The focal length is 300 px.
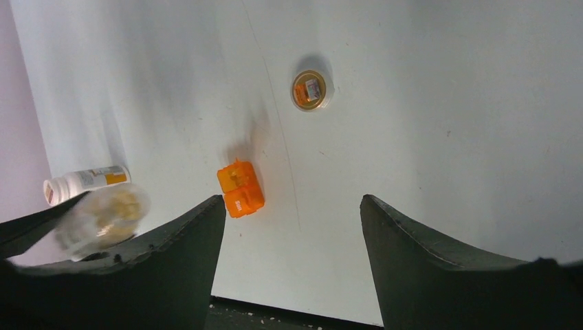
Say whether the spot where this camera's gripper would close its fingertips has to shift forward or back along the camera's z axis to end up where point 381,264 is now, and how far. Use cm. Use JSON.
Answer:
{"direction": "back", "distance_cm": 3.5}

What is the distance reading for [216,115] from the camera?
1.173 ft

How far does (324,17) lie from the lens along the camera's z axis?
26.5cm

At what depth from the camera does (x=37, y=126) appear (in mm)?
703

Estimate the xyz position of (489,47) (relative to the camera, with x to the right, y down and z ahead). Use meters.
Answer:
(0.136, -0.082, 0.203)

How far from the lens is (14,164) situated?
66.5 cm

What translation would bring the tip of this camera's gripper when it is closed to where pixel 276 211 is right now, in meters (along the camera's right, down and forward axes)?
(-0.019, 0.033, 0.181)

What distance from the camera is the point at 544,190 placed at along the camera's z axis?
19.9 centimetres

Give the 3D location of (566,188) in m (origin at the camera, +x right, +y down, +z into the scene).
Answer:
(0.180, 0.015, 0.193)

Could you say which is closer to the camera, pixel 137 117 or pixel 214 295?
pixel 214 295

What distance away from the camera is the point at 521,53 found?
19.4 cm

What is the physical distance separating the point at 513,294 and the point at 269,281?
33.3 centimetres

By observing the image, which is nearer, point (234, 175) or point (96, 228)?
point (96, 228)

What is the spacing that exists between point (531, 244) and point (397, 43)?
0.585 feet

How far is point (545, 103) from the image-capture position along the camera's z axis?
19.2 centimetres

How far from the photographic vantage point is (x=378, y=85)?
0.248 m

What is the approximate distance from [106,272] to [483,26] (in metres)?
0.252

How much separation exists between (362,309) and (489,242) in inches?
5.30

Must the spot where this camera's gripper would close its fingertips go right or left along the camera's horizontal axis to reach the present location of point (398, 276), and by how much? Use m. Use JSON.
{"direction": "right", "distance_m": 0.034}

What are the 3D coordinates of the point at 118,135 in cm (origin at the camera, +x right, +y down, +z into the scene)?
(-29.3, -5.1, 49.0)

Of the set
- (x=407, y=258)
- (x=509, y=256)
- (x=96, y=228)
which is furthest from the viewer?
(x=96, y=228)

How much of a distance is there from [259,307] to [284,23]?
33.0 cm

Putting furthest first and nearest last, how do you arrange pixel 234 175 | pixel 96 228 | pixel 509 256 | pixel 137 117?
pixel 137 117
pixel 234 175
pixel 96 228
pixel 509 256

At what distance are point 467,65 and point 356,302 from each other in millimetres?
232

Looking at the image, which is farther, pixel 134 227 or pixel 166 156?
pixel 166 156

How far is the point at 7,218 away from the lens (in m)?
0.649

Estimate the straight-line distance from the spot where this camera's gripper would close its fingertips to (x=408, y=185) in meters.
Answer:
0.138
